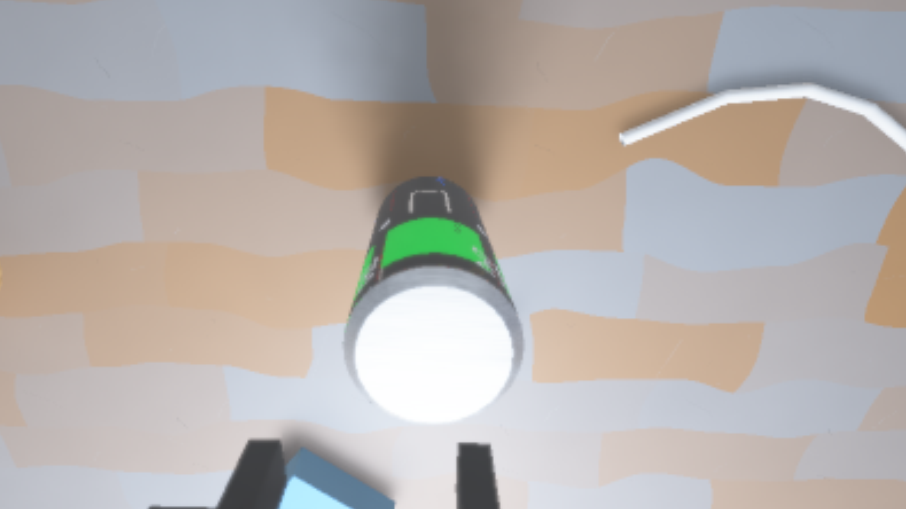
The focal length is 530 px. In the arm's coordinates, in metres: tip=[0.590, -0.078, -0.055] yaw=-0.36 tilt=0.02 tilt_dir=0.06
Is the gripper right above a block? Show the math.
Block: pixel (331, 491)
Where the gripper would land: (381, 371)
Error right in the image ~ -0.042 m
Error up in the image ~ -0.155 m
Image right, in the arm's axes = (cos(yaw), sin(yaw)) = (cos(-0.36), sin(-0.36)) = (0.936, -0.352)
Image up, in the arm's axes = (-sin(yaw), cos(yaw)) = (0.352, 0.936)
Move = error right * image right + error up * image up = -0.042 * (0.936, -0.352) + (-0.155) * (0.352, 0.936) = (-0.094, -0.130) m
Goal = tip + move = (0.590, -0.078) + (-0.094, -0.130) = (0.496, -0.208) m
Distance to move = sqrt((-0.094)**2 + (-0.130)**2) = 0.160 m
Lined up (within 0.02 m)? 0.160 >= 0.02, so no
